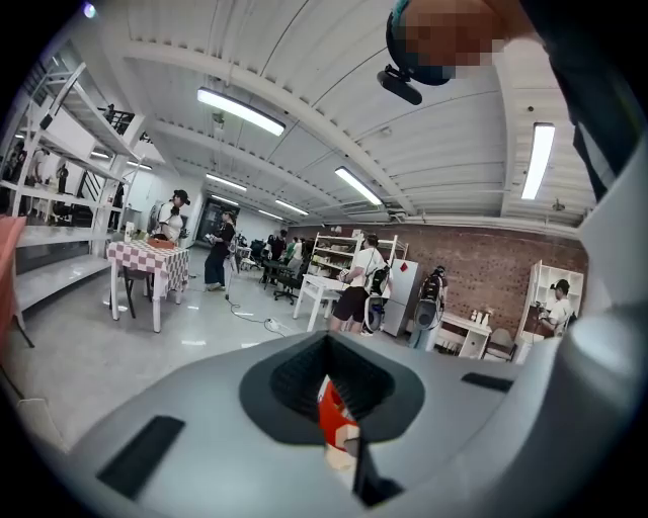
depth at the surface at <396, 321>: 8.5ft
the surface at <386, 181> vs the surface at <411, 206> closest: the surface at <386, 181>
measured depth of the surface at <292, 137>: 6.7ft
closer one (the surface at <235, 205>, the surface at <271, 320>): the surface at <271, 320>
the surface at <324, 156> observed depth: 7.8ft
Euclidean the surface at <396, 321>–the surface at <386, 181>: 8.4ft
